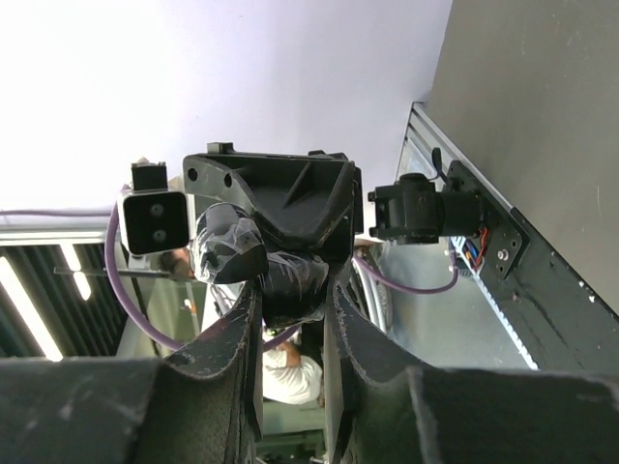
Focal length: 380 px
How much extra depth does the spot at pixel (365, 170) have over the spot at pixel (384, 16)?
=> 0.189m
If you measured from the camera, would the spot at pixel (318, 97) or the spot at pixel (560, 258) be closer?
=> the spot at pixel (560, 258)
Need to know the nearer one: the spot at pixel (94, 316) or the spot at pixel (535, 337).
=> the spot at pixel (535, 337)
Need depth of the spot at pixel (51, 313) from the camera.
=> 3.148m
What's the distance between the spot at pixel (535, 337) and the spot at pixel (318, 97)?
=> 0.525m
Now find how far the spot at pixel (51, 313) is from the spot at pixel (94, 316).
=> 0.530m
